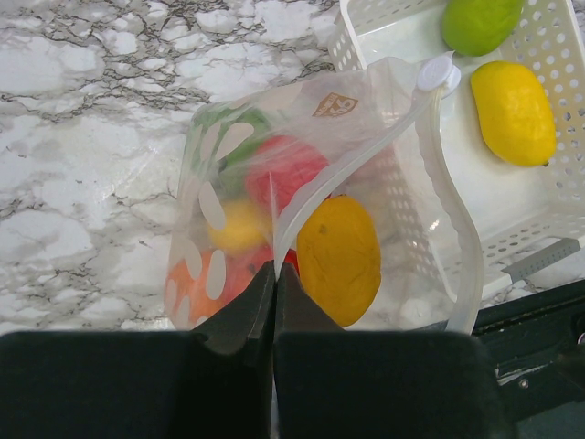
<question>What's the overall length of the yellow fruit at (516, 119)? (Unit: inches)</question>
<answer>4.4 in</answer>
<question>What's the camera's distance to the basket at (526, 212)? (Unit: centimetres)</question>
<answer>42.1 cm</answer>
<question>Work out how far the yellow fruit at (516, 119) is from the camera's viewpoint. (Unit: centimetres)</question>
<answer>35.9 cm</answer>
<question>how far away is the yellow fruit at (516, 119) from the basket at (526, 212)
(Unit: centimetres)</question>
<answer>12.3 cm</answer>
